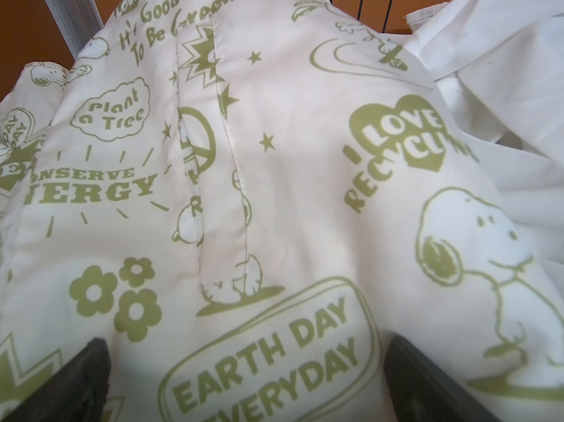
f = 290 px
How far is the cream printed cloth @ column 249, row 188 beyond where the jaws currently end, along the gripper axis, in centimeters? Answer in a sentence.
Moving straight along its axis, the tool tip reaches the level of the cream printed cloth @ column 249, row 188 after 3.6 cm.
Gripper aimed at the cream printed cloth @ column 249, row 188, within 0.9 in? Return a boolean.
False
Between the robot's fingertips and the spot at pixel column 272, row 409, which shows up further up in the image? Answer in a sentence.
In the image, the robot's fingertips appear further up.
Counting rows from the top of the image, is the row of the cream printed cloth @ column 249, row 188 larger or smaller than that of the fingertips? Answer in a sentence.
The row number is smaller for the cream printed cloth @ column 249, row 188.
